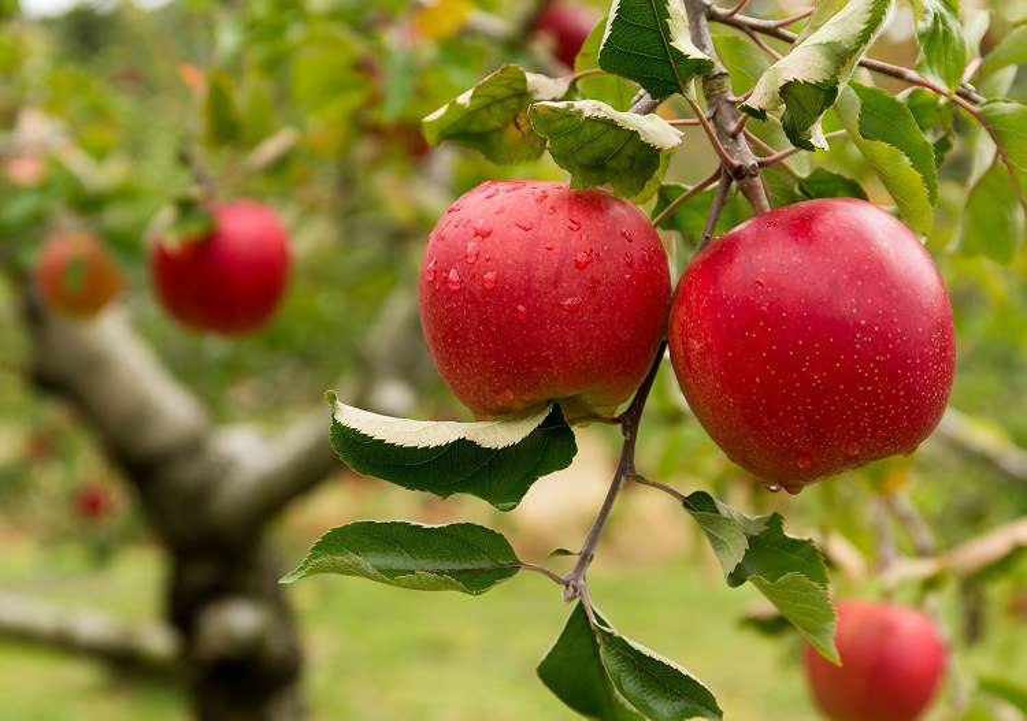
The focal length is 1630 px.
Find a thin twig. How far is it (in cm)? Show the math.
Pixel: (686, 196)
Edge pixels: (653, 223), (720, 168)
Size in the image = √((720 - 653)² + (223 - 168)²) = 87 px
True size ≈ 2.7 cm
Distance from the camera = focal length × true size / size in the image = 1630 × 2.7 / 87 = 50.6 cm
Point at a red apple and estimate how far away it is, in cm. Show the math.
Pixel: (815, 341)
Edge pixels: (692, 407), (935, 272)
Size in the image = √((935 - 692)² + (407 - 272)²) = 278 px
True size ≈ 7.8 cm
Distance from the camera = focal length × true size / size in the image = 1630 × 7.8 / 278 = 45.7 cm
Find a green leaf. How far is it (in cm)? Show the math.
Pixel: (456, 452)
Edge pixels: (333, 443), (571, 457)
Size in the image = √((571 - 333)² + (457 - 443)²) = 238 px
True size ≈ 6.9 cm
Distance from the camera = focal length × true size / size in the image = 1630 × 6.9 / 238 = 47.3 cm
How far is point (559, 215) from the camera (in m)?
0.471
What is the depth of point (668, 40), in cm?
45.2
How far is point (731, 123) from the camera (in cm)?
47.5
